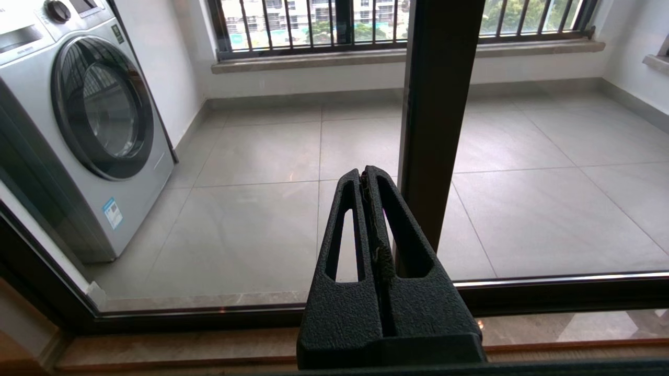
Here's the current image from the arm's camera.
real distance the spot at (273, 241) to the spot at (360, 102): 1.3 m
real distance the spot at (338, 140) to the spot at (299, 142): 0.2 m
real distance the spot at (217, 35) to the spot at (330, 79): 0.8 m
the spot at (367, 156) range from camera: 1.8 m
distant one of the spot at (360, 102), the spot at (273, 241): the spot at (360, 102)
